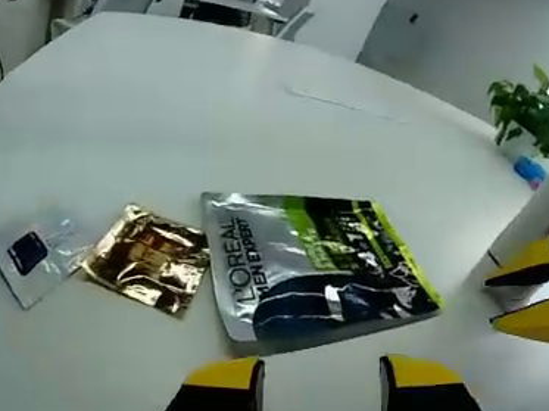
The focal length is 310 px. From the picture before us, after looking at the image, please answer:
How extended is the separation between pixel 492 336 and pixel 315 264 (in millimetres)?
159

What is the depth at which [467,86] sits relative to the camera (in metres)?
2.361

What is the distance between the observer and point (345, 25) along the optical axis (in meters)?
2.645

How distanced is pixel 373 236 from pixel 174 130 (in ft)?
0.676

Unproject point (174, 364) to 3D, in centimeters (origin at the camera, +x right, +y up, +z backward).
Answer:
(-4.9, -7.2, -12.6)

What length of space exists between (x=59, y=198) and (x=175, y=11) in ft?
7.455

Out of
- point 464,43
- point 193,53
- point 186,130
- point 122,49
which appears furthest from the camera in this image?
point 464,43

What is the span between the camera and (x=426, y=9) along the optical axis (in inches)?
105.61

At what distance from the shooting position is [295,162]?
0.304 meters

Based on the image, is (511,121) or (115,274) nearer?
(115,274)

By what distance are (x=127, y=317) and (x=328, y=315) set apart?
110 mm

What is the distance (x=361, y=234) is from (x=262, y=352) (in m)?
0.131

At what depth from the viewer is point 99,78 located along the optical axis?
33.4 cm

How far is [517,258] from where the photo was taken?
13.9cm

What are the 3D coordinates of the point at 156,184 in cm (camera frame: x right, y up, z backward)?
(-8.7, 1.5, -21.9)

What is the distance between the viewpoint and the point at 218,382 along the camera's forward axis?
0.274 ft

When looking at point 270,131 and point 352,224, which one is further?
point 270,131

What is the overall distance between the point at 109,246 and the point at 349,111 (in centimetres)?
45.3

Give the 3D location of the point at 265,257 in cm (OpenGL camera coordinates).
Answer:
(-0.6, -3.2, -19.1)

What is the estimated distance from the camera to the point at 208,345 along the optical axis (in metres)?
0.139

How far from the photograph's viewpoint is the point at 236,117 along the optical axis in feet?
1.137

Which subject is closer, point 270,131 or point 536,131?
point 270,131

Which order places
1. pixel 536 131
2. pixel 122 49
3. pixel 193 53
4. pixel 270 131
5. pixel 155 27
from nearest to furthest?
pixel 270 131 → pixel 122 49 → pixel 193 53 → pixel 155 27 → pixel 536 131
